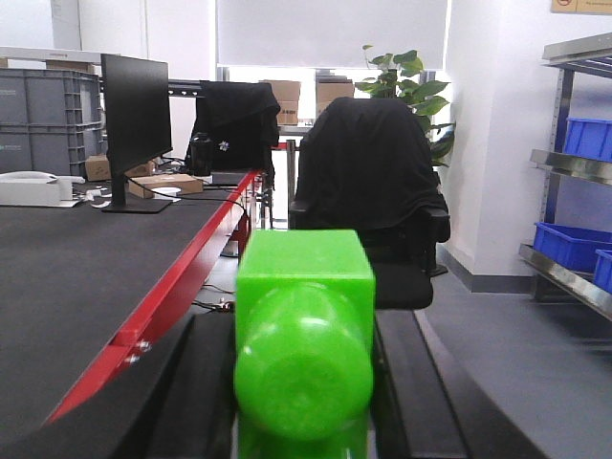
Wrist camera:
(1) Is the separation between the monitor at pixel (137, 110) and the camera under 2.5 m? Answer yes or no.
Solution: yes
(2) For the spot at pixel (130, 295) and the spot at pixel (378, 173), which is farther from the camera? Tell me briefly.
Solution: the spot at pixel (378, 173)
(3) How far back from the lens is the bright green block at pixel (305, 273)? Tell me briefly.
Solution: About 0.10 m.
(4) Say how far the spot at pixel (130, 295) is from the monitor at pixel (137, 110). Tell me briefly.
Solution: The distance is about 0.75 m.
(5) Checking: how far is the spot at pixel (578, 261) from my camera right now? Tell me briefly.
Solution: Somewhere near 2.29 m.
(6) In the actual world, the bright green block at pixel (305, 273) is how far from the spot at pixel (556, 390)? Tell me briefly.
Solution: My estimate is 2.25 m.
(7) Estimate depth: the spot at pixel (556, 390). Tell me briefly.
Solution: 1.94 m, roughly.
